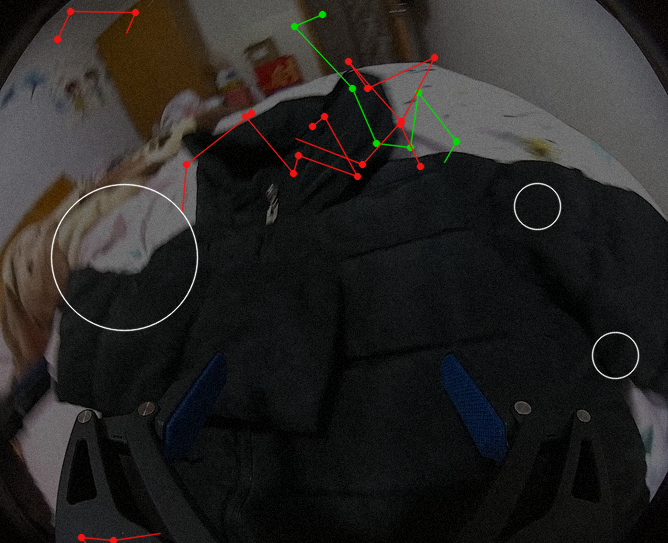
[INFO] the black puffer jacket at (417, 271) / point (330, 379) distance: 90 millimeters
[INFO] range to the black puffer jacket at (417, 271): 166 millimeters
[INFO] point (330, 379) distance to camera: 139 millimeters
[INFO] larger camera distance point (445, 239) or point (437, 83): point (437, 83)
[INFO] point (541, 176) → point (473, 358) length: 165 millimeters
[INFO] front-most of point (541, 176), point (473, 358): point (473, 358)
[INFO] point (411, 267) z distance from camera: 170 millimeters
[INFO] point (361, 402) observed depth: 129 millimeters
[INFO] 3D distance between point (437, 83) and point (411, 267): 507 millimeters
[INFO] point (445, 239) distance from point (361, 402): 124 millimeters
